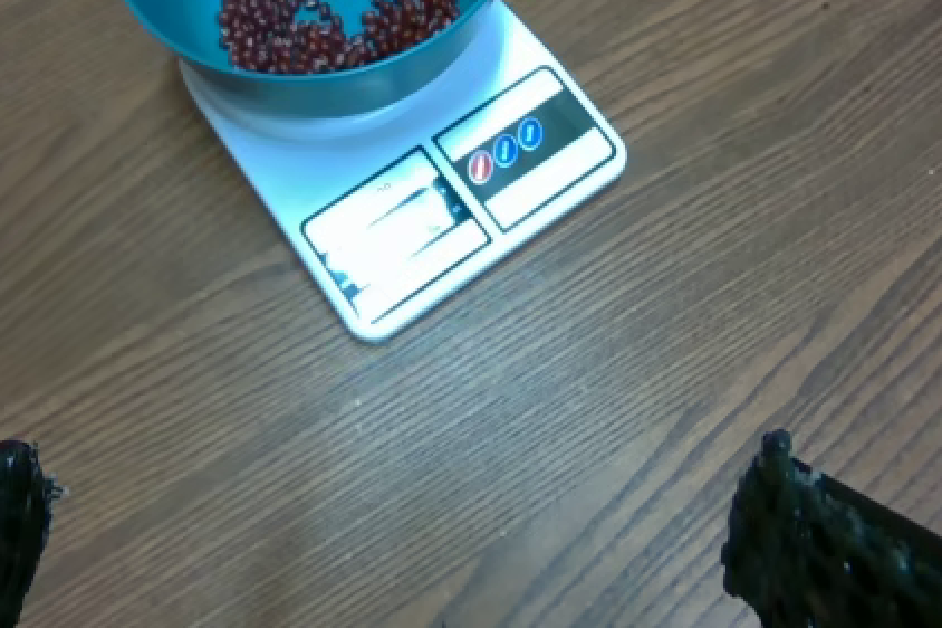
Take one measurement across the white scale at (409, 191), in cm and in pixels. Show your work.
Physical span ≈ 15.0 cm
Edge pixels: (270, 209), (532, 35)
Apparent span = sqrt((532 - 270)^2 + (209 - 35)^2) = 315 px
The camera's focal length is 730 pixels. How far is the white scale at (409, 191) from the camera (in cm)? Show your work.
Distance = focal length * physical span / apparent span = 730 * 15.0 / 315 = 34.8 cm
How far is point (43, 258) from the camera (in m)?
0.350
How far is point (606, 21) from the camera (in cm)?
37.7
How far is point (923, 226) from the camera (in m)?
0.329
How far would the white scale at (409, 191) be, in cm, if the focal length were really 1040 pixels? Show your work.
Distance = focal length * physical span / apparent span = 1040 * 15.0 / 315 = 49.5 cm
